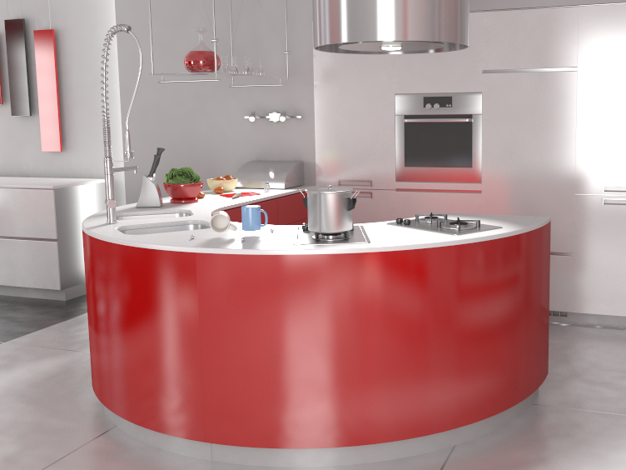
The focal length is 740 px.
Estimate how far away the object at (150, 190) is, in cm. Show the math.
Opposite edges: (148, 176), (148, 207)
True size ≈ 17.1 cm
Size in the image = 207 - 176 = 31 px
Distance from the camera = focal length * true size / size in the image = 740 * 17.1 / 31 = 408.2 cm
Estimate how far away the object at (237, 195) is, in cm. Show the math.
Opposite edges: (221, 196), (259, 193)
True size ≈ 24.5 cm
Size in the image = sqrt((259 - 221)^2 + (196 - 193)^2) = 38 px
Distance from the camera = focal length * true size / size in the image = 740 * 24.5 / 38 = 477.1 cm
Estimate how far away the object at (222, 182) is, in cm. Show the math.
Opposite edges: (207, 181), (238, 181)
True size ≈ 20.7 cm
Size in the image = 238 - 207 = 31 px
Distance from the camera = focal length * true size / size in the image = 740 * 20.7 / 31 = 494.1 cm
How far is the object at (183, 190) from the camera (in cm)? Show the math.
Opposite edges: (163, 186), (203, 185)
True size ≈ 23.2 cm
Size in the image = sqrt((203 - 163)^2 + (186 - 185)^2) = 40 px
Distance from the camera = focal length * true size / size in the image = 740 * 23.2 / 40 = 429.2 cm
